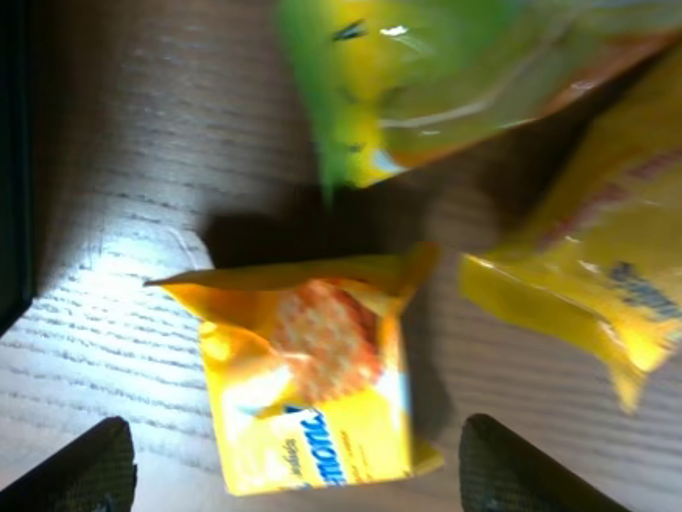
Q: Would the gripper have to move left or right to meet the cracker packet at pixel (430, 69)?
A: Right
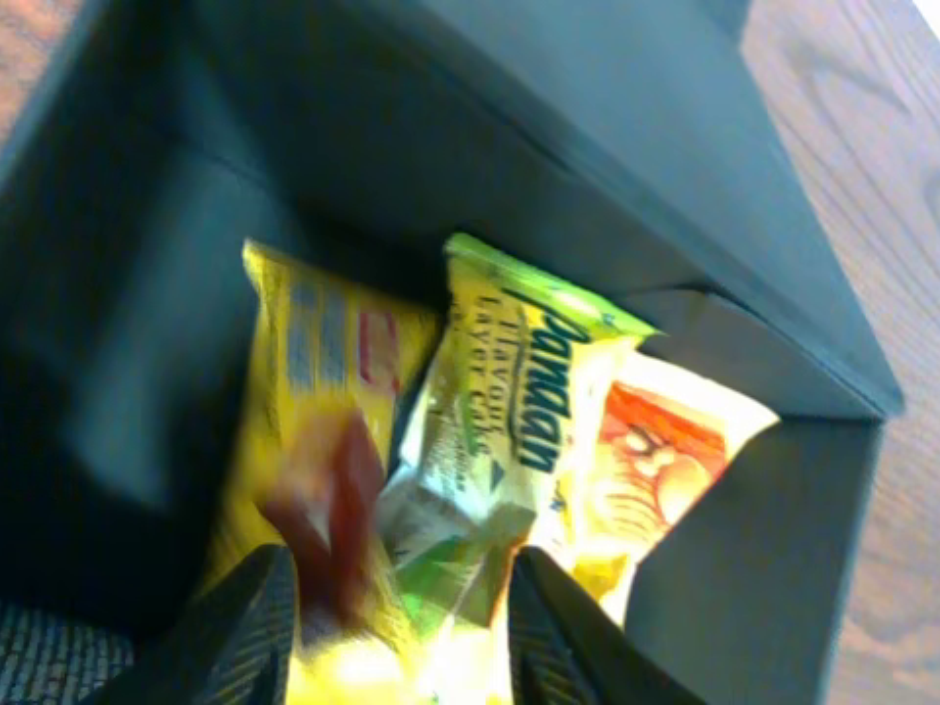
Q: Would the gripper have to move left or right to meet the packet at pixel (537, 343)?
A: Right
